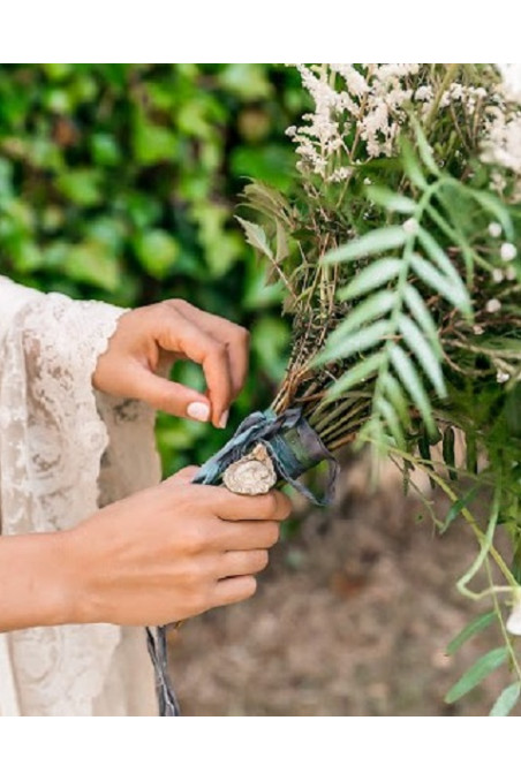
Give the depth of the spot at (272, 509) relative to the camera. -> approximately 93.5 cm
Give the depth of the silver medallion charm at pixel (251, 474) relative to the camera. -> approximately 92.3 cm
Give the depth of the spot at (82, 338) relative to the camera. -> approximately 108.0 cm
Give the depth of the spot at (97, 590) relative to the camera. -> approximately 95.2 cm
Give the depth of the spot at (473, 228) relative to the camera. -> approximately 79.2 cm
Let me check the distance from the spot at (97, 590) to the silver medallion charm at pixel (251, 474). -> approximately 10.6 cm
